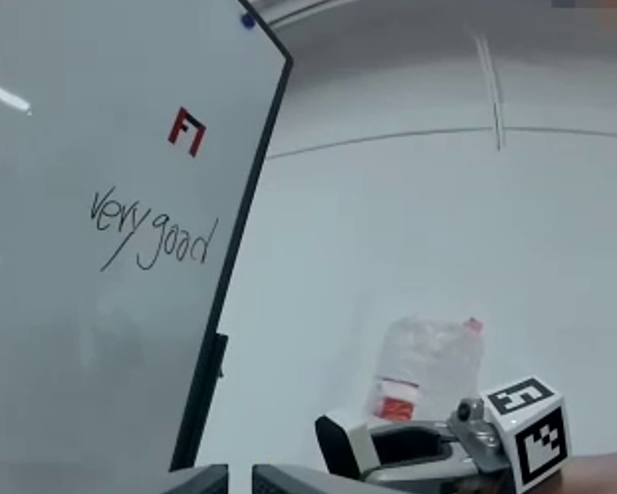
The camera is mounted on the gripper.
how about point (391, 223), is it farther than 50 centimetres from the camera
yes
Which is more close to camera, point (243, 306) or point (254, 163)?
The nearer one is point (254, 163).
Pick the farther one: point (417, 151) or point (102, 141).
Point (417, 151), I'd say.
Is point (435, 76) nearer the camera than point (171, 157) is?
no
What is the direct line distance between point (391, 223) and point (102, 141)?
Around 105.1 centimetres, point to point.
